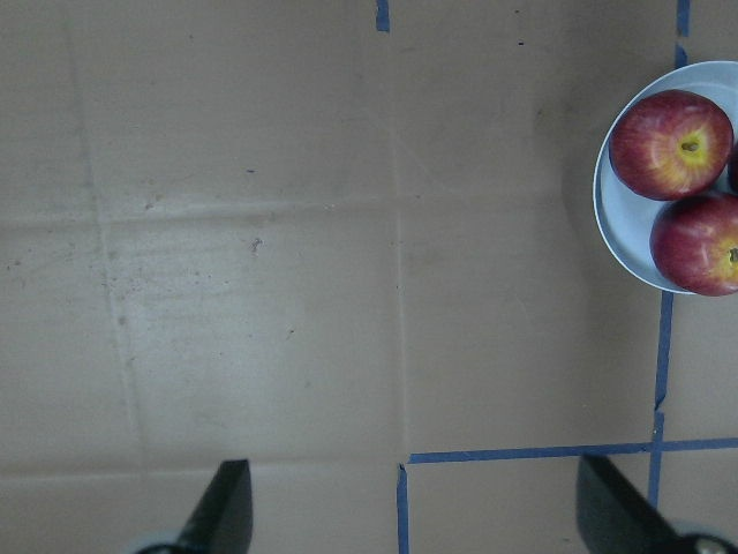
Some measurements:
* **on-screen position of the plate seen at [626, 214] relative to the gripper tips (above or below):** above
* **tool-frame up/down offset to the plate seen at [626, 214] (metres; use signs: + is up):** 0.081
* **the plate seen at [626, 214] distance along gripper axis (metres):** 0.288
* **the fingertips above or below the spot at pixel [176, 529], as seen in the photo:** above
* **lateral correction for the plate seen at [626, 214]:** right
